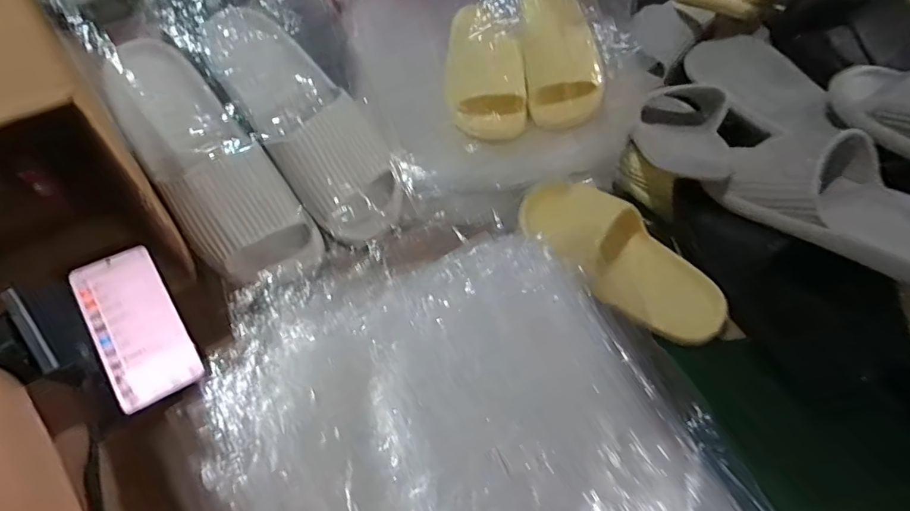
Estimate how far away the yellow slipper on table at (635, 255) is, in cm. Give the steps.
Edge pixels: (537, 185), (713, 338)
Real size across the line of sight ≈ 24.6 cm
Apparent size = √((713 − 537)² + (338 − 185)²) = 233 px
Focal length ≈ 470 px
Depth = focal length × real size / apparent size = 470 × 24.6 / 233 = 49.6 cm
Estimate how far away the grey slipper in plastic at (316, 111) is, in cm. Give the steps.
Edge pixels: (228, 6), (385, 231)
Real size across the line of sight ≈ 29.1 cm
Apparent size = √((385 − 228)² + (231 − 6)²) = 274 px
Depth = focal length × real size / apparent size = 470 × 29.1 / 274 = 49.9 cm
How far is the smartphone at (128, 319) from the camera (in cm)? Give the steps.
Edge pixels: (107, 256), (166, 396)
Real size across the line of sight ≈ 14.7 cm
Apparent size = √((166 − 107)² + (396 − 256)²) = 152 px
Depth = focal length × real size / apparent size = 470 × 14.7 / 152 = 45.5 cm
